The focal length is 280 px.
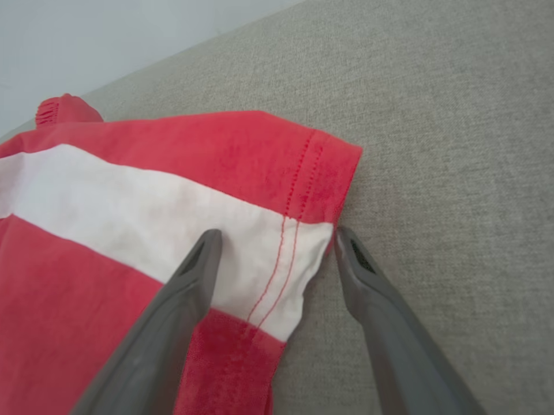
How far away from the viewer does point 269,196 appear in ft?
0.346

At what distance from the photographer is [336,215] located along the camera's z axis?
103mm

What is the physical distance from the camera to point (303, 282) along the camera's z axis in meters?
0.101

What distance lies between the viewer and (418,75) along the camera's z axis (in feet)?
0.458

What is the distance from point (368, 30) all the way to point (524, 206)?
0.138 m

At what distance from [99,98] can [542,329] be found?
0.412m

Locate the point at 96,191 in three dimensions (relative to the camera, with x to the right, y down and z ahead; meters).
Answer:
(-0.082, -0.007, 0.131)

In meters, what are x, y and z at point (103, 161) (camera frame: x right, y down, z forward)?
(-0.082, -0.022, 0.138)

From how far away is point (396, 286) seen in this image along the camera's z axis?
0.328 feet

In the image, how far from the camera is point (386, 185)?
0.392 ft

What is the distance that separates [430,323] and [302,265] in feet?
0.157

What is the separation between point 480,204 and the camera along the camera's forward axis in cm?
10.0

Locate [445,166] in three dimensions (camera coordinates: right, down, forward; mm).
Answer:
(68, -17, 112)

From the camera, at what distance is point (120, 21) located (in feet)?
1.411

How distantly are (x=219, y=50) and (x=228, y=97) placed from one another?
8.2 cm

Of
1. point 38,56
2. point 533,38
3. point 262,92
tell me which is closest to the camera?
point 533,38

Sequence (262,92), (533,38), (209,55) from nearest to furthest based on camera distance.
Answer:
(533,38)
(262,92)
(209,55)

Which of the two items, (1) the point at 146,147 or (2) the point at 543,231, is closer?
(2) the point at 543,231

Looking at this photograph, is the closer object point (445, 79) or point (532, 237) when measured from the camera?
point (532, 237)

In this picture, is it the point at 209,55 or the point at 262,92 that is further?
the point at 209,55

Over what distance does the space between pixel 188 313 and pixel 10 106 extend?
744 mm

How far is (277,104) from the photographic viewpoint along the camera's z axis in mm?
176

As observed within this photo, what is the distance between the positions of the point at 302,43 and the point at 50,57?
50.1 cm
